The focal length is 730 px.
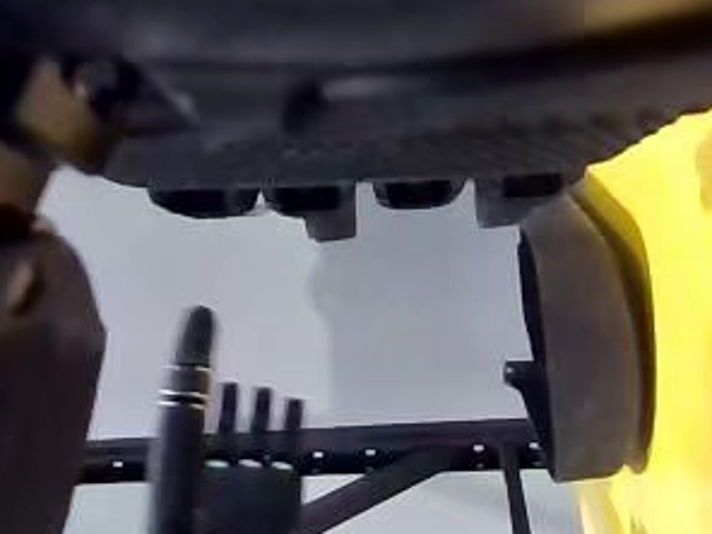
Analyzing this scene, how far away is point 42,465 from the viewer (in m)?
0.08

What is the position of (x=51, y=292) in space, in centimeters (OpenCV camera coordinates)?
(-3.1, 0.3, 7.3)

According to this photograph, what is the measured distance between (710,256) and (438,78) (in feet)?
0.60

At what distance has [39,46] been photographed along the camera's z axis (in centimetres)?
5.4

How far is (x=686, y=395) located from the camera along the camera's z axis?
0.25m

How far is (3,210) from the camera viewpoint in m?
0.07

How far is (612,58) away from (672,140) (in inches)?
8.25

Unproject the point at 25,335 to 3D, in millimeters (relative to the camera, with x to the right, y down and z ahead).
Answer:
(-33, 7, 69)

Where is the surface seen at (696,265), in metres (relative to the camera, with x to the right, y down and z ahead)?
(0.101, 0.001, 0.229)

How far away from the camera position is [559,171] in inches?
3.38

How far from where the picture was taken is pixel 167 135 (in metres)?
0.07

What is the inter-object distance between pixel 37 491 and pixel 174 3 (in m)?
0.06

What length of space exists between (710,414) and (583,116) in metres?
0.19

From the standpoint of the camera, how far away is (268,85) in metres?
0.06

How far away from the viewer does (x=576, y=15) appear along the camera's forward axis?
0.05m

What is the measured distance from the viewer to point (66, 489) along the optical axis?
3.34 inches

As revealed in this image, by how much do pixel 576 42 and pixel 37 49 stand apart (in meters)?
0.04
